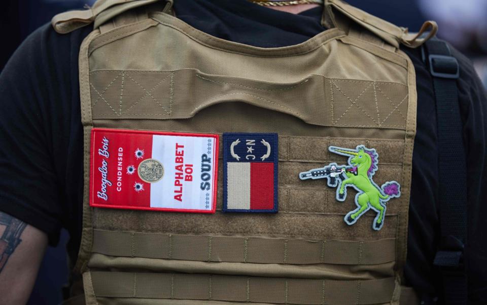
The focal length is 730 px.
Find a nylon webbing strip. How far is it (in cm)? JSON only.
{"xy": [249, 91], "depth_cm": 68.5}
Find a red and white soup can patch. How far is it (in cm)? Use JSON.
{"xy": [153, 171], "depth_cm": 67.4}
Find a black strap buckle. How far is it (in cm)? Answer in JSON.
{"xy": [444, 66], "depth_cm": 74.3}
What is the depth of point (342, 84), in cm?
71.2
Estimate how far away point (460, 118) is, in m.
0.733
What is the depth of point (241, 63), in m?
0.702
